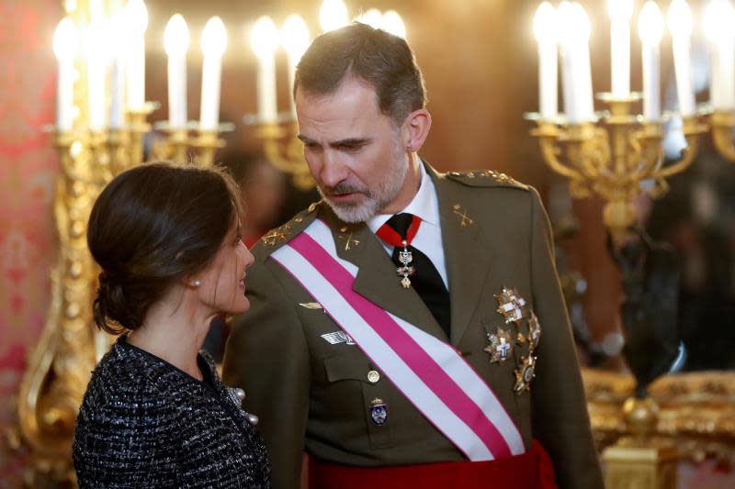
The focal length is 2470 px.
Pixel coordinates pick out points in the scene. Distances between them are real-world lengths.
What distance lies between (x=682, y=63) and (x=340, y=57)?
1529 mm

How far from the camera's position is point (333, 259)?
164 inches

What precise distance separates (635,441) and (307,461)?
163 centimetres

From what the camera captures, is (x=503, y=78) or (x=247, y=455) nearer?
(x=247, y=455)

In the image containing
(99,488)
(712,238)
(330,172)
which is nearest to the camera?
(99,488)

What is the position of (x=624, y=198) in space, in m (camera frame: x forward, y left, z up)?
(5.54, -0.58, 0.10)

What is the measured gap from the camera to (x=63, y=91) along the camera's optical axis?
6141mm

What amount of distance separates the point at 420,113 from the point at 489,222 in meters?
0.29

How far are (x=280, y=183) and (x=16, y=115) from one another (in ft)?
2.51

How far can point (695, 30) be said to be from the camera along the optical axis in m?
6.28

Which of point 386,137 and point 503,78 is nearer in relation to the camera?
point 386,137

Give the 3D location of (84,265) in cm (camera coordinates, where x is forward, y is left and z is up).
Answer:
(668, 77, -6)

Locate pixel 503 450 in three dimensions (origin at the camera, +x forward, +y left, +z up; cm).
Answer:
(403, -22, -34)

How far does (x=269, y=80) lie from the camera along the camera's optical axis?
6.35 meters

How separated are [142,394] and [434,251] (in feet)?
3.49

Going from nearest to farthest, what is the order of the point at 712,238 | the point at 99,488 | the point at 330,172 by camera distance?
the point at 99,488 < the point at 330,172 < the point at 712,238

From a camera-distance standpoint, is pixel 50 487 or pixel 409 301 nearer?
pixel 409 301

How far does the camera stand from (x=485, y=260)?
13.8ft

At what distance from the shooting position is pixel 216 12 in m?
7.00

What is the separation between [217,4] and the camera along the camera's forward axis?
700 cm

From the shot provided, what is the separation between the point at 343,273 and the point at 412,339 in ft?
0.61

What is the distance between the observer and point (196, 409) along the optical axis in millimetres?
3346

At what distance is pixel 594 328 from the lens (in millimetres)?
6473
